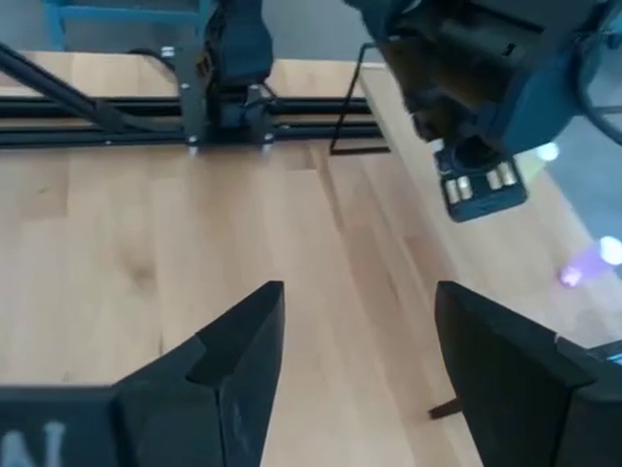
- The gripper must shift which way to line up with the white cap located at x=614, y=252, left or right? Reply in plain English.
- To reach the white cap located at x=614, y=252, the hand has to go right.
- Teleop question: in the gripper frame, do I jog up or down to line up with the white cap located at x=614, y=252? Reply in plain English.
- For pointing at the white cap located at x=614, y=252, the required vertical shift in gripper coordinates is down.
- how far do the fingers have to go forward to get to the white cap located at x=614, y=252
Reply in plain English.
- For the fingertips to be even with the white cap located at x=614, y=252, the arm must advance 25.2 centimetres.
